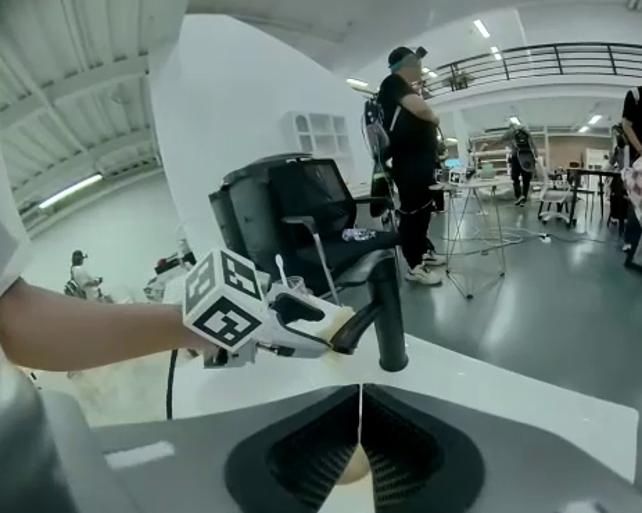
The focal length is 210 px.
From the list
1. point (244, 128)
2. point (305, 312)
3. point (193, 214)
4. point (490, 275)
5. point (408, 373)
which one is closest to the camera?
point (408, 373)

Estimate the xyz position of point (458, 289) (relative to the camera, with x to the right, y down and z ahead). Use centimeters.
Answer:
(91.9, 20.6, 120.4)

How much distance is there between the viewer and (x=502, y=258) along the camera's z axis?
1.372 metres

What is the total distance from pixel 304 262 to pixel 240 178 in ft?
2.326

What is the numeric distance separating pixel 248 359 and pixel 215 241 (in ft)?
5.192

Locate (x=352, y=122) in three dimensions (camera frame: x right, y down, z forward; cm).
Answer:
(45.0, -221.2, 317.7)

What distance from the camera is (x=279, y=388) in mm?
317

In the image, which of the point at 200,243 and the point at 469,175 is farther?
the point at 200,243

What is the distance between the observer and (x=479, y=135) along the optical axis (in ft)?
13.308

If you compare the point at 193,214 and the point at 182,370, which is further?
the point at 193,214

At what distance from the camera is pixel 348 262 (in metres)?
0.959

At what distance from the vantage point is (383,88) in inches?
43.76

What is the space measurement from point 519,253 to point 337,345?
208.5cm

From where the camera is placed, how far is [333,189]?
1.407 metres

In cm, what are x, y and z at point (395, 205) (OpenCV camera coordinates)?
(50.6, -36.0, 137.6)

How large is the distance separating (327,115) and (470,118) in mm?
3996

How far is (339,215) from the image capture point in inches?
54.89

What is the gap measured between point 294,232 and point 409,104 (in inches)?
40.00

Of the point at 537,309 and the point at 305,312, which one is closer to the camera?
the point at 305,312

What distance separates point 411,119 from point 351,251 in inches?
35.08

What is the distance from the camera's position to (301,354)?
26.6cm

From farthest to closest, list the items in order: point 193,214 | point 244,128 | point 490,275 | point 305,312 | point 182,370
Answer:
point 244,128, point 193,214, point 490,275, point 182,370, point 305,312

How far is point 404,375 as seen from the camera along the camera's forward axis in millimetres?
259
